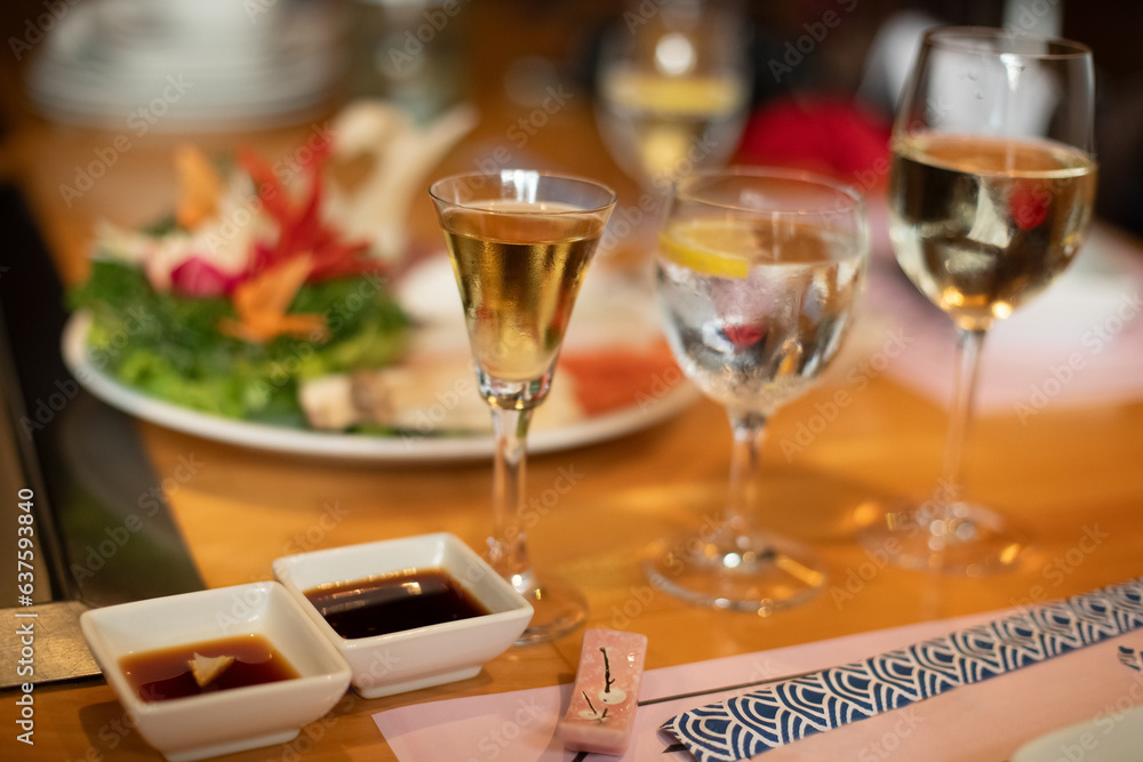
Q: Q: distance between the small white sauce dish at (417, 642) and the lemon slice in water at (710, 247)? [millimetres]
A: About 181 mm.
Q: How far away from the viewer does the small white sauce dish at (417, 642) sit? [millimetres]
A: About 574 mm.
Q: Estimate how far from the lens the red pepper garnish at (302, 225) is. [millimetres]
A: About 827 mm.
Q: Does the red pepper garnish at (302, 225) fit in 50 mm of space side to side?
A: No.
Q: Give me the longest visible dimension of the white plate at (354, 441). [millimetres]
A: About 257 mm.
